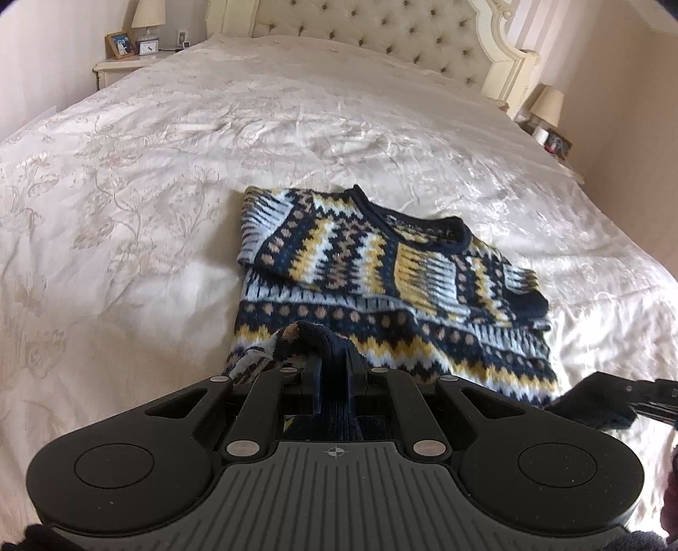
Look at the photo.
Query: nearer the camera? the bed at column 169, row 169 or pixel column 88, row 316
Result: Pixel column 88, row 316
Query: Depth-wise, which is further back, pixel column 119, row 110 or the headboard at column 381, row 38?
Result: The headboard at column 381, row 38
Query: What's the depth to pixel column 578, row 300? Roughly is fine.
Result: ~438 mm
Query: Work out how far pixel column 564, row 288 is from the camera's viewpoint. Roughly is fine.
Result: ~454 mm
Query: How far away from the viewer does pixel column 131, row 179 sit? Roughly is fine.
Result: ~370 mm
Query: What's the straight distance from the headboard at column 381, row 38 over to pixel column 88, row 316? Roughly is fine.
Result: ~1770 mm
